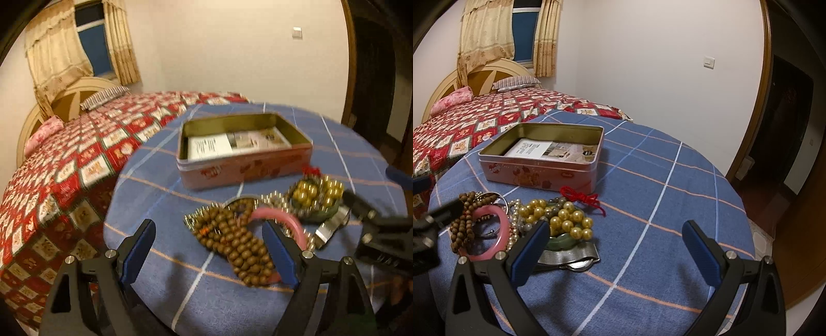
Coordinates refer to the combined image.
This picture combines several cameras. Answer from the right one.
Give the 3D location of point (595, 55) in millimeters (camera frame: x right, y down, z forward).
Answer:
(-264, -1686, 1734)

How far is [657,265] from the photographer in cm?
13.7

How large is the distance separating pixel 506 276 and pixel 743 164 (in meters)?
2.040

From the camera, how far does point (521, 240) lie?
7.5 centimetres

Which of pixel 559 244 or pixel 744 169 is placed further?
pixel 744 169

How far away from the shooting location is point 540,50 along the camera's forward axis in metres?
1.518

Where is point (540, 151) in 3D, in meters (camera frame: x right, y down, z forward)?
(-0.151, -0.051, 0.296)

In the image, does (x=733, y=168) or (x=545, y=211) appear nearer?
(x=545, y=211)

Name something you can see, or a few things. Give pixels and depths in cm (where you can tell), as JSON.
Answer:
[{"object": "red cord", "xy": [584, 200]}, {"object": "open pink tin", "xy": [537, 171], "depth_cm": 19.4}, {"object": "metal-mesh watch", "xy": [571, 258]}, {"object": "bench", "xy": [671, 207], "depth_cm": 21.1}, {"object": "red patchwork bed", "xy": [464, 129]}, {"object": "pink bangle", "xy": [502, 232]}]

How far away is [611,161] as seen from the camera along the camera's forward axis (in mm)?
296

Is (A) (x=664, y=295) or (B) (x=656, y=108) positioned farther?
(B) (x=656, y=108)

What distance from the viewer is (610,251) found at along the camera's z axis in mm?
150

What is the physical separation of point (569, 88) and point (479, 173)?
8.498ft

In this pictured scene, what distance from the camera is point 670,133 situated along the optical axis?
1405 mm

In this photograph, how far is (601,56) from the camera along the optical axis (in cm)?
166.8

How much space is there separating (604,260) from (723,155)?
1.318 metres

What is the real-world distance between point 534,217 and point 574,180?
0.075 meters

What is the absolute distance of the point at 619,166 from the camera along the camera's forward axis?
284 mm
